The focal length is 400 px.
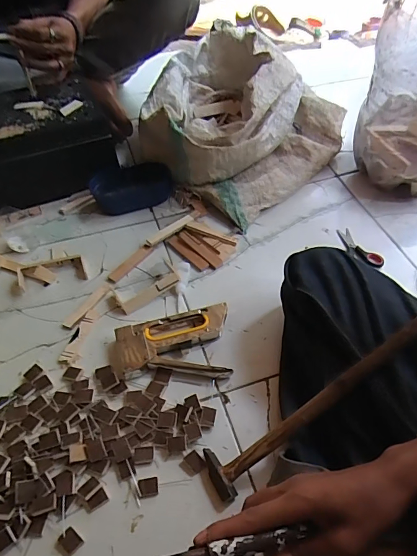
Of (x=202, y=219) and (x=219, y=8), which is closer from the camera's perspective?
(x=202, y=219)

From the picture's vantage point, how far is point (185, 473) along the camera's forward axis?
1.521 feet

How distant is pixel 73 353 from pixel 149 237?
0.865 feet

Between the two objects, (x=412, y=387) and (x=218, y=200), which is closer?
(x=412, y=387)

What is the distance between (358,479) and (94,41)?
39.23 inches

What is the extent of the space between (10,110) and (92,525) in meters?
0.742

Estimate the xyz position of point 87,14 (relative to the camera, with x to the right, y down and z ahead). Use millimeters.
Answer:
(-260, -571, 980)

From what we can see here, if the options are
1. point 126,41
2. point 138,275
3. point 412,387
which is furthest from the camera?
point 126,41

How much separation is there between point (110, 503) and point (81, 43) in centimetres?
90.6

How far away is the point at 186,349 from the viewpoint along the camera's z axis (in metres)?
0.584

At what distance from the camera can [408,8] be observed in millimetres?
746

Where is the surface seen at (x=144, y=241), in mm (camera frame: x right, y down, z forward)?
(-113, -61, 750)

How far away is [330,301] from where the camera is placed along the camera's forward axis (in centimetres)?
47.2

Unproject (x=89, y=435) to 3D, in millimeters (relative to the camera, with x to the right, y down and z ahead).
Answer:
(-152, 204, 500)

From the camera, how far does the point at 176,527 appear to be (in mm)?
426

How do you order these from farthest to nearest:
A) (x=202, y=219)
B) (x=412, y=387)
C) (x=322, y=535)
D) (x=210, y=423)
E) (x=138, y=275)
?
(x=202, y=219), (x=138, y=275), (x=210, y=423), (x=412, y=387), (x=322, y=535)

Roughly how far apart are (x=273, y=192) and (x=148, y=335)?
1.274ft

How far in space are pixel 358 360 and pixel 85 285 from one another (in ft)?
1.534

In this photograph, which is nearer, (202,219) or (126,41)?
(202,219)

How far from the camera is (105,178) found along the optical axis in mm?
809

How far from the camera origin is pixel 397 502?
288 millimetres

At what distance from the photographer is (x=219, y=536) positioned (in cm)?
29.1

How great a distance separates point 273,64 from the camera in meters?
0.796
